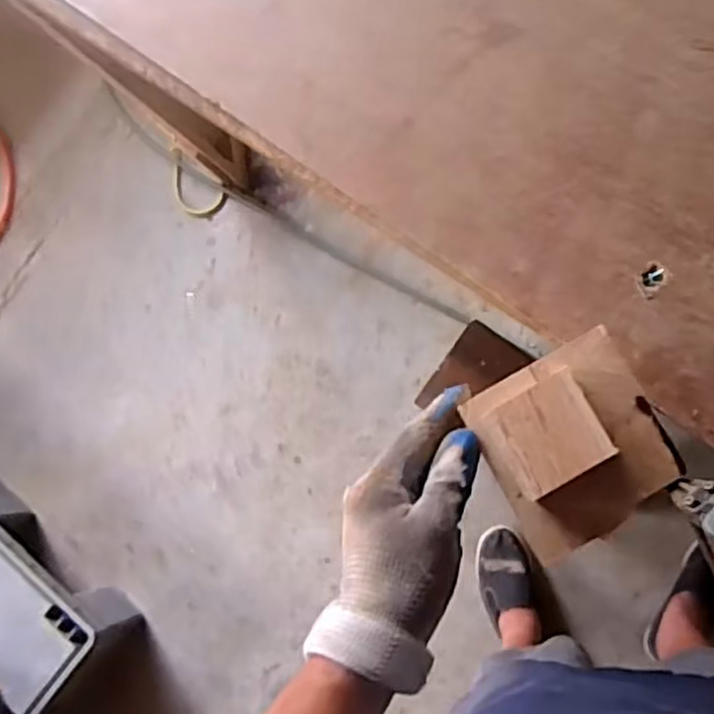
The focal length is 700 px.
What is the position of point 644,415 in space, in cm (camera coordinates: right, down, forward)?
(18.2, 3.6, 41.5)

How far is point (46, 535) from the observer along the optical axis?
1.524 meters

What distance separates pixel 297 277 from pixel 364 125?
0.800 metres

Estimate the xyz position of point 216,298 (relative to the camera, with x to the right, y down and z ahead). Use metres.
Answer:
(-0.256, -0.121, 1.496)

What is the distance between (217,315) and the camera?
1497mm

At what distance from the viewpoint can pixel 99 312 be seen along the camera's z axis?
5.208 feet

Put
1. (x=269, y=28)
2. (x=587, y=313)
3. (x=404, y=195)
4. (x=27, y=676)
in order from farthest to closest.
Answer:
(x=27, y=676) → (x=269, y=28) → (x=404, y=195) → (x=587, y=313)

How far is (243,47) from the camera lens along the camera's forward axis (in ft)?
2.429

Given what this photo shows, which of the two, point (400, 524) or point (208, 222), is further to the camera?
point (208, 222)

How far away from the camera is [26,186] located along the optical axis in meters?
1.683

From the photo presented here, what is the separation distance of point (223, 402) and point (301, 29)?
34.45 inches

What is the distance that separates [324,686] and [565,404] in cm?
19.8

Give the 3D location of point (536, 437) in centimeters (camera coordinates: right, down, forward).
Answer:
(10.8, 4.7, 40.4)

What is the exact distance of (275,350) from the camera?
4.787 feet

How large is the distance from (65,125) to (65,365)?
50.2cm

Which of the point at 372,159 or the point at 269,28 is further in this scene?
the point at 269,28

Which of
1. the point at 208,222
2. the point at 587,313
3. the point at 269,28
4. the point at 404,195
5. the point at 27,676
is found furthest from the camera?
the point at 208,222

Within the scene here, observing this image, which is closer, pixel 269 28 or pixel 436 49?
pixel 436 49

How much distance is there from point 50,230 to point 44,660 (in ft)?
2.763

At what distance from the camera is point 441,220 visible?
64.0 centimetres

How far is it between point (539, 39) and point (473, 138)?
11.5 centimetres

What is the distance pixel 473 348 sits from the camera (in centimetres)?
108.5

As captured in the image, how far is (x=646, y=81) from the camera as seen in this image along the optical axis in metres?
0.592
